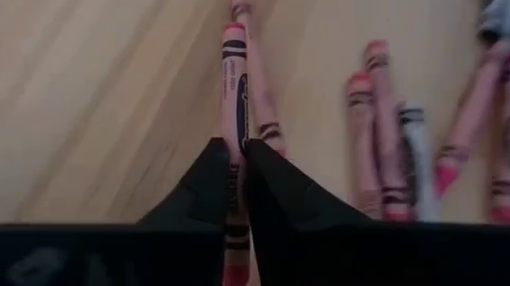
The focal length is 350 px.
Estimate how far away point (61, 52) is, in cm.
15.1
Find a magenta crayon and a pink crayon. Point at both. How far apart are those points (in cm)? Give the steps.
Magenta crayon: pixel (477, 98), depth ≈ 15.7 cm
Pink crayon: pixel (234, 52), depth ≈ 12.2 cm
Offset across the image ≈ 11.6 cm
Depth offset = 15.7 - 12.2 = 3.5 cm
Total distance = sqrt(offset across the image^2 + depth offset^2) = sqrt(11.6^2 + 3.5^2) = 12.1 cm
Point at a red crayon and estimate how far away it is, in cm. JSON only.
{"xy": [508, 185], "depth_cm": 14.1}
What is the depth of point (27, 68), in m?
0.146
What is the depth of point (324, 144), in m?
0.146
